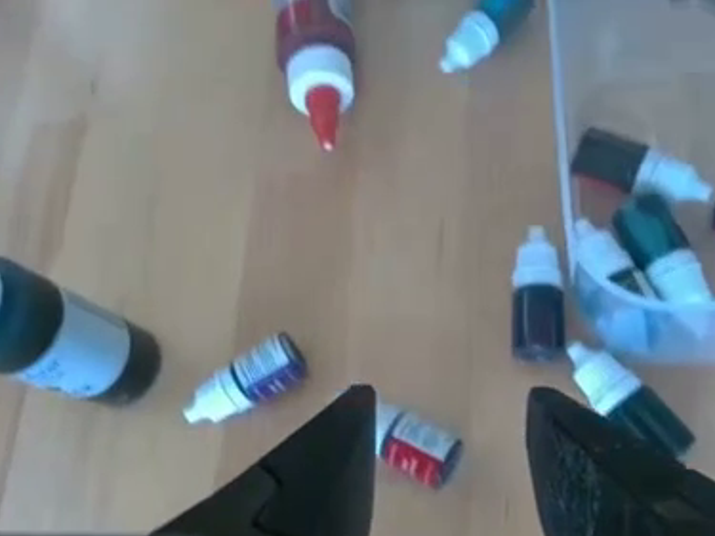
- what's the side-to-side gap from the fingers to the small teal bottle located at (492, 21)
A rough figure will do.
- Right 1in
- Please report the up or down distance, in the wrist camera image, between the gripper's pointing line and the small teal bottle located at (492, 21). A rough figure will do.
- Up 3in
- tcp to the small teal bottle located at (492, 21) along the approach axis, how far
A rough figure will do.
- 7in
